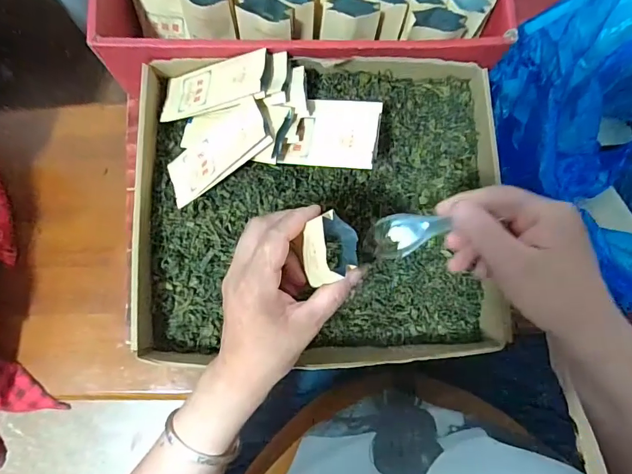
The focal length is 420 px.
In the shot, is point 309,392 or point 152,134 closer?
point 152,134

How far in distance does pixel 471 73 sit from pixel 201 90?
26.4 centimetres

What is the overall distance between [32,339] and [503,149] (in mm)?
620

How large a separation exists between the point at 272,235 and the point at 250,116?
0.399ft

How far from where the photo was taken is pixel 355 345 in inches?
15.74

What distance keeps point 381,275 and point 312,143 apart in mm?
157

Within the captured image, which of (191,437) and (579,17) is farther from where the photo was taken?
(579,17)

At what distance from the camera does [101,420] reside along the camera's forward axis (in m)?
0.973

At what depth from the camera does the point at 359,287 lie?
443mm

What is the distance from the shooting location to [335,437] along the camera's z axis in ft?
1.087

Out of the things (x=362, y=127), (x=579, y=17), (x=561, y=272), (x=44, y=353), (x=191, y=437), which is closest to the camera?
(x=561, y=272)

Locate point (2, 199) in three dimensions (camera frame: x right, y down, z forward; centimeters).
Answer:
(-42.3, -5.1, 56.9)

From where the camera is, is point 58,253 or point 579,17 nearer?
point 579,17

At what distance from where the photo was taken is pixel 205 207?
0.375 metres

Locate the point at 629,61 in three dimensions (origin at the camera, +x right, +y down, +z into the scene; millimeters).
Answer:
(310, -173, 417)

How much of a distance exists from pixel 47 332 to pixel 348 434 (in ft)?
1.466

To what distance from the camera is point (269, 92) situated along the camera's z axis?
369 mm

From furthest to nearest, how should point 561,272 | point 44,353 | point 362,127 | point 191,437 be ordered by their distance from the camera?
1. point 44,353
2. point 362,127
3. point 191,437
4. point 561,272

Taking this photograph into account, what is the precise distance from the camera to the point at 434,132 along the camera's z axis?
42.4 centimetres

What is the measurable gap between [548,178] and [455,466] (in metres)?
0.255

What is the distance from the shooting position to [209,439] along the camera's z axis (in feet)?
0.999

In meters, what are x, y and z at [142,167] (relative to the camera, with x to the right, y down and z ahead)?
(-0.154, -0.062, 0.374)

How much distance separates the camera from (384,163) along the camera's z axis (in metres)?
0.421
